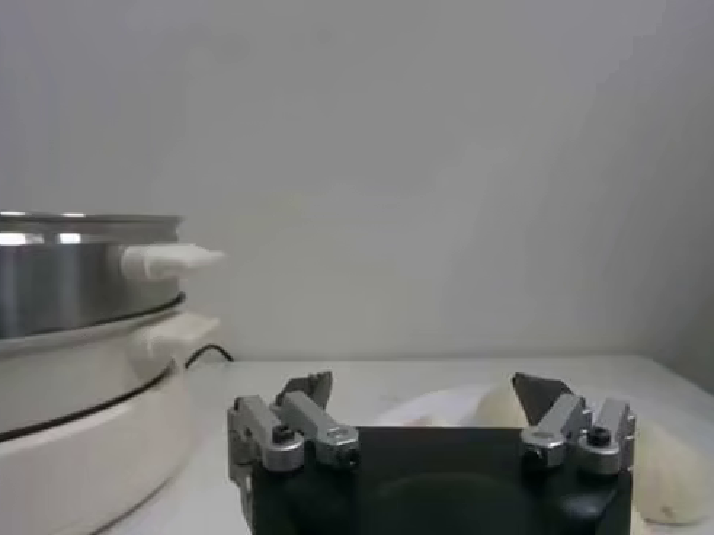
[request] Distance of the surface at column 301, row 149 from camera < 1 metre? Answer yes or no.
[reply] Yes
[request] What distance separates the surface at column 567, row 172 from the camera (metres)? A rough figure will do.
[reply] Approximately 0.64 metres.
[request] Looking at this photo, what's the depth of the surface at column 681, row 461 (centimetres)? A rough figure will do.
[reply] The surface at column 681, row 461 sits about 32 centimetres away.
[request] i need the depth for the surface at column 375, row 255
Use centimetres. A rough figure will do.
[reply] I'd say 69 centimetres.
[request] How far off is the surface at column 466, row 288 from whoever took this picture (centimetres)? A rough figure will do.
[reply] 68 centimetres.
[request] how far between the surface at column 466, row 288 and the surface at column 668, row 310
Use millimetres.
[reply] 296 millimetres or so.
